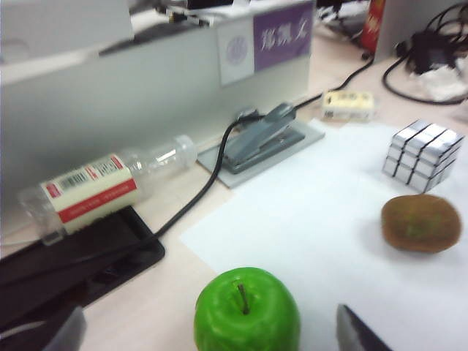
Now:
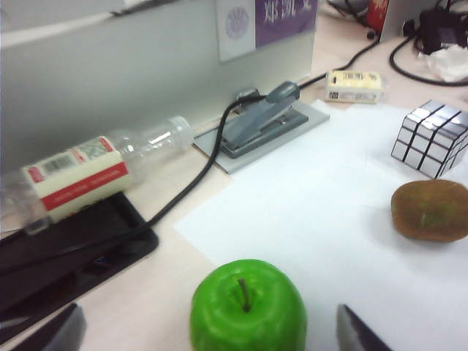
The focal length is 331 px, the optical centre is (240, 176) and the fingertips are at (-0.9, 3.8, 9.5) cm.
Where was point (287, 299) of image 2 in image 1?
[282, 303]
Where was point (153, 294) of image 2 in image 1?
[160, 300]
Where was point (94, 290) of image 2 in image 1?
[106, 297]
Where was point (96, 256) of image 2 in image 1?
[106, 265]
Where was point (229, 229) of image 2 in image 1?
[231, 240]
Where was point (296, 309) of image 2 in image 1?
[290, 312]
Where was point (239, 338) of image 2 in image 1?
[239, 337]
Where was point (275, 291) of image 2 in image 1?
[271, 295]
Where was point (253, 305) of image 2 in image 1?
[251, 308]
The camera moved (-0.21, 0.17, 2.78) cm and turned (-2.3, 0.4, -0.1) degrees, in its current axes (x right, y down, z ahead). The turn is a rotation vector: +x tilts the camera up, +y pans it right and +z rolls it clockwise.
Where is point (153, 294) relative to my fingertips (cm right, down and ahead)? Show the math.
Same point in image 1: (160, 300)
Lens distortion: small
Corrected for the turn = (160, 300) rotated by (2.3, -0.4, 0.1) degrees = (158, 285)
Parallax in y = 285 − 294 = -9 px, too small to triangulate
Estimated depth ≈ 29.0 cm
Right of the camera = (x − centre x) × depth / focal length = (153 − 240) × 29.0 / 331 = -7.6 cm
Down from the camera = (y − centre y) × depth / focal length = (294 − 176) × 29.0 / 331 = 10.3 cm
Offset = (right, down, depth) − fingertips = (-7.6, 10.3, 29.0) − (-0.9, 3.8, 9.5) = (-6.7, 6.5, 19.5) cm
Would the fingertips close on that exact spot? no
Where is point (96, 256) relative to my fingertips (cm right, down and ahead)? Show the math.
Same point in image 1: (106, 265)
Lens distortion: small
Corrected for the turn = (106, 265) rotated by (2.3, -0.4, 0.1) degrees = (105, 251)
Parallax in x = 105 − 96 = 9 px, too small to triangulate
Estimated depth ≈ 31.0 cm
Right of the camera ≈ -13.3 cm
Down from the camera ≈ 7.4 cm
Offset = (right, down, depth) − fingertips = (-13.3, 7.4, 31.0) − (-0.9, 3.8, 9.5) = (-12.4, 3.6, 21.5) cm
Would the fingertips close on that exact spot? no
